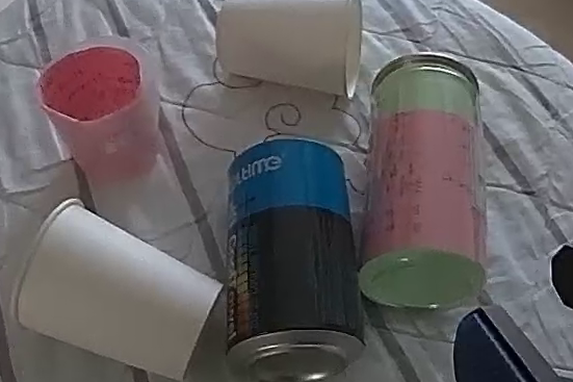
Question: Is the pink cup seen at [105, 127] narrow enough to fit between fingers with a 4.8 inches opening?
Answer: yes

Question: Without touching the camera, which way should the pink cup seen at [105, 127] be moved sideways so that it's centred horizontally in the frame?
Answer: right

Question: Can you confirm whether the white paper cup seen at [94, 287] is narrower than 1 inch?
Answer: no

